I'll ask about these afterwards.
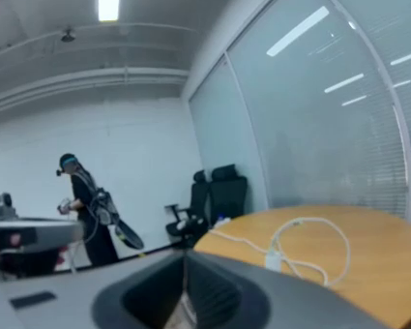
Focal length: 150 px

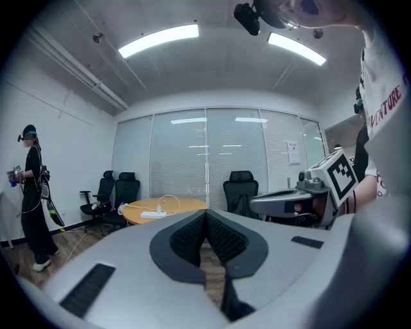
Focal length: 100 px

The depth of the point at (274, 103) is 1.65 m.
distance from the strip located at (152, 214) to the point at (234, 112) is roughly 1.97 m
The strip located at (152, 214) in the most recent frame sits 0.71 m from the camera.
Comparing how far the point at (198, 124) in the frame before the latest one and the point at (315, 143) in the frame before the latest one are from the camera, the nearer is the point at (315, 143) in the frame before the latest one.
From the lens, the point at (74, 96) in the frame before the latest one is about 1.77 m away.
